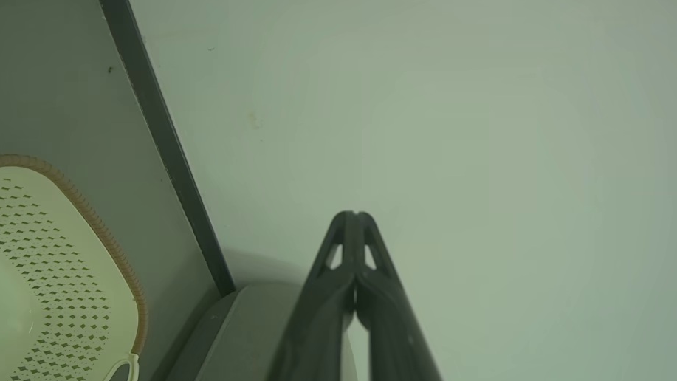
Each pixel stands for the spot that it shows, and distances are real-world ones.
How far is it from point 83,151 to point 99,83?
4.83 inches

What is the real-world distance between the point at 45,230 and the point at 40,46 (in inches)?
11.70

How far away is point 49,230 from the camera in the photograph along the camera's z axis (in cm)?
37.6

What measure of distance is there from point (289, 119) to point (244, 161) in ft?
0.406

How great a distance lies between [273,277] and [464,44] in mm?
596

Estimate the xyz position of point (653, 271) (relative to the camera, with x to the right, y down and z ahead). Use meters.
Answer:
(0.575, 0.146, 0.610)

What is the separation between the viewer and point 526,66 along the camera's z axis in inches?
20.98

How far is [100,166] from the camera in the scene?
59.6 centimetres

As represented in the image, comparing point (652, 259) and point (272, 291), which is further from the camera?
point (272, 291)

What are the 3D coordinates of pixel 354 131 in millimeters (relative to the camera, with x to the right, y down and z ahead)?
(30, -102, 631)

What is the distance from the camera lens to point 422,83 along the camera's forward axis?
57.9 cm

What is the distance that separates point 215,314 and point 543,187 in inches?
28.33

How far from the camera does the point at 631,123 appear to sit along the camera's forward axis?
1.705ft

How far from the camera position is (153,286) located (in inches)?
27.46

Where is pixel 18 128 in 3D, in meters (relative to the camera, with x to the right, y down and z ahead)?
(-0.419, -0.082, 0.470)

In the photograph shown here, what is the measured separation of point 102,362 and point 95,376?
0.016 metres

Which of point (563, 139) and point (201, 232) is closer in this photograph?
point (563, 139)

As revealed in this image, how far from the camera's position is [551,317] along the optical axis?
717mm

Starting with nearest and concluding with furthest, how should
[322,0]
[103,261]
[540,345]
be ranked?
[103,261]
[322,0]
[540,345]

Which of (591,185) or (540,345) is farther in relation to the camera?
(540,345)

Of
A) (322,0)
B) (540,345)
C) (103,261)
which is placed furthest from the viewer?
(540,345)

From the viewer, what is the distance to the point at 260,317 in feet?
2.469

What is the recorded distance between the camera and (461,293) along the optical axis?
0.729 m
